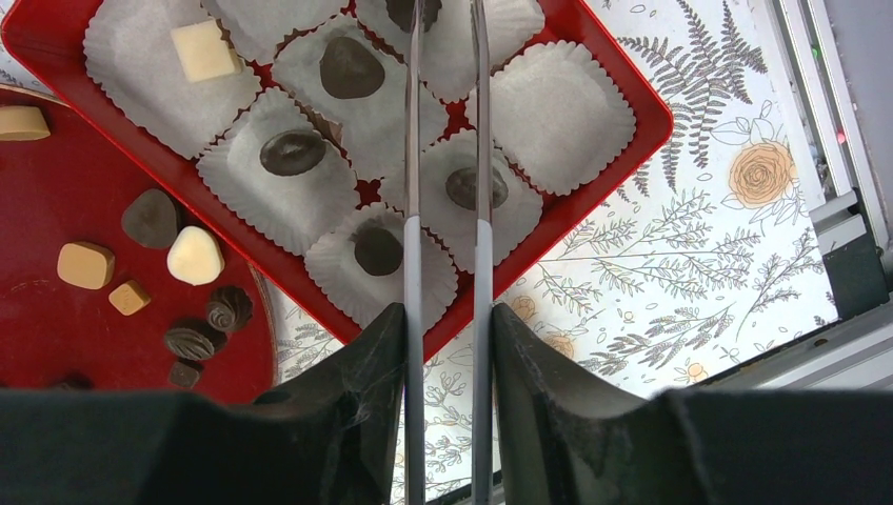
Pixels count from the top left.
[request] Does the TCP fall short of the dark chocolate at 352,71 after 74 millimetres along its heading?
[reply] yep
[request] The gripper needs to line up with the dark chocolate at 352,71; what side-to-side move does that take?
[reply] The horizontal offset in the image from the tool tip to the dark chocolate at 352,71 is 5.3 centimetres left.
